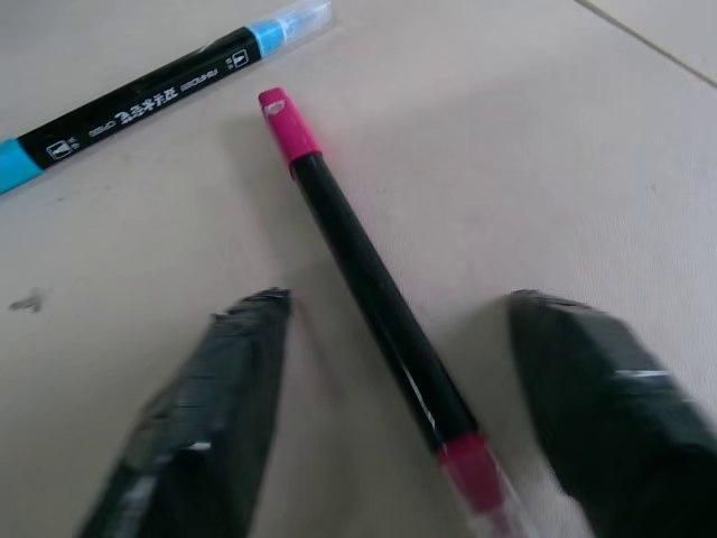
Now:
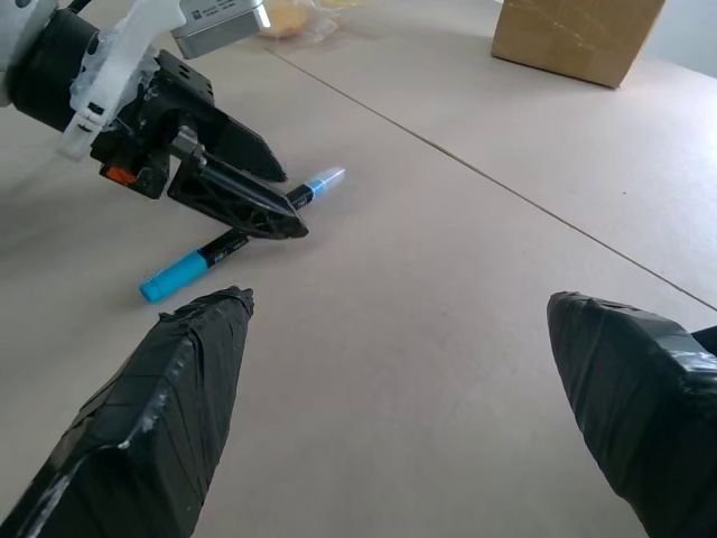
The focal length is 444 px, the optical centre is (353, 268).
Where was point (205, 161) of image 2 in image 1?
out of view
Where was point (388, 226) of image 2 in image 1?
[377, 106]
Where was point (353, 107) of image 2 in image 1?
out of view
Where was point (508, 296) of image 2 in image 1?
[583, 278]
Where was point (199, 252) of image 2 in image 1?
[20, 143]
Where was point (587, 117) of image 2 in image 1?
out of view
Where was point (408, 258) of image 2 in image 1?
[391, 171]
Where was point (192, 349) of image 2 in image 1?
on the gripper
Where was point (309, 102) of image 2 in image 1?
out of view
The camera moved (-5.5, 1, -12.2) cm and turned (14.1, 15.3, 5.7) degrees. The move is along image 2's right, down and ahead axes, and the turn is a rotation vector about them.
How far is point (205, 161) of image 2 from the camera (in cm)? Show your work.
Match in image 1: out of view, so can't triangulate
Depth by eye ≈ 19.8 cm
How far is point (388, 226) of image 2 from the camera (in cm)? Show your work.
Match in image 1: (377, 106)
Lens distortion: small
With the camera's turn undone = (377, 106) rotated by (-14.1, -15.3, -5.7) degrees = (248, 224)
Parallax in x = 248 - 388 = -140 px
Pixels from centre = 248 - 353 = -105 px
Depth = (focal length * move right - pixels from centre * move ahead) / parallax = (444 * (-5.5) - (-105) * (-12.2)) / (-140) = (-2442 - 1281) / (-140) = -3723 / (-140) = 26.6 cm
